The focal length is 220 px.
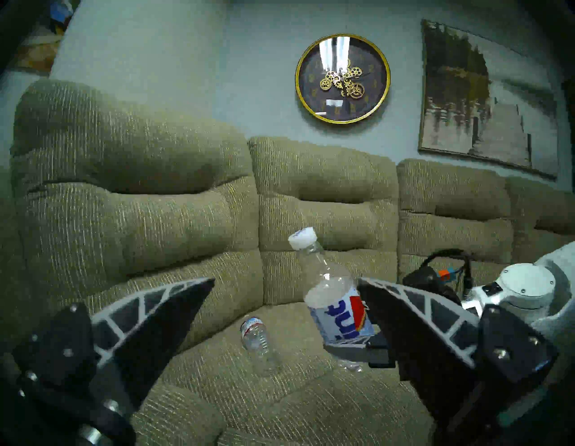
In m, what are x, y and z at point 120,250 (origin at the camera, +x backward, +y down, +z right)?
(-0.428, 0.062, -0.356)

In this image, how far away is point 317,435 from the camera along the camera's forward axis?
308 mm

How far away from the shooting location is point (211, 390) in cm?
38.5

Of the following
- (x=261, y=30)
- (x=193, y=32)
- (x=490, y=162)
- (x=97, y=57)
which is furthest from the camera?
(x=261, y=30)

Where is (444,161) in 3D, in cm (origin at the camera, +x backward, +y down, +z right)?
(-128.9, -38.7, 101.9)

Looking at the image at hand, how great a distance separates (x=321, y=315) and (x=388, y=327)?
0.18 meters

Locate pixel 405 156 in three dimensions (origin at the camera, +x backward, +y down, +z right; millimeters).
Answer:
(-1340, -422, 766)

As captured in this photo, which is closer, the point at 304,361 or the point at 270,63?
the point at 304,361

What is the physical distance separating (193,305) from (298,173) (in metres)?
0.82

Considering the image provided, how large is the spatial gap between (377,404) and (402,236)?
0.76 m

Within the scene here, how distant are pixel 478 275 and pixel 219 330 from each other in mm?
1082

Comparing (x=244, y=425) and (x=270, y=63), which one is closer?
(x=244, y=425)

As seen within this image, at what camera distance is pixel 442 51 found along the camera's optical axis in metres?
1.14

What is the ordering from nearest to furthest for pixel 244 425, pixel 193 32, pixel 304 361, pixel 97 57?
pixel 244 425 < pixel 304 361 < pixel 97 57 < pixel 193 32

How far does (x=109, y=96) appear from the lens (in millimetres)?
436

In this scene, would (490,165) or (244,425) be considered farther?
(490,165)

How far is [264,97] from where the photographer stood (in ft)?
4.74

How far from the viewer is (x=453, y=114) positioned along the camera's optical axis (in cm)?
120.6

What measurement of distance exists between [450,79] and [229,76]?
4.905 ft

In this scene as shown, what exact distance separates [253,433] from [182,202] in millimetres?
546

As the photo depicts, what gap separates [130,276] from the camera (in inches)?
18.35

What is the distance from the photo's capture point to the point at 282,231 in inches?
32.18

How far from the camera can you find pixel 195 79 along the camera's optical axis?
127.2cm
